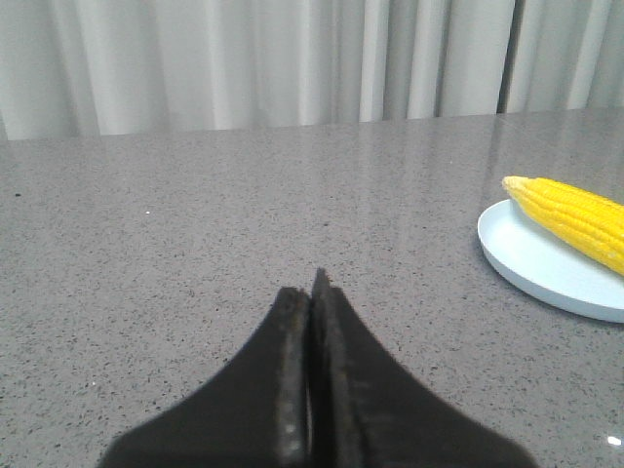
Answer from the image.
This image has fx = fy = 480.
Which is nearer to us in this shot, pixel <529, 323> or pixel <297, 31>?
Pixel <529, 323>.

Pixel <505, 74> and pixel <37, 355>: distance? A rough figure will do. Write numbers in words.
Seven hundred eighty-eight millimetres.

what is distance of pixel <341, 439> to the camera
A rough figure will do. Write numbers in words.
Seventy-one millimetres.

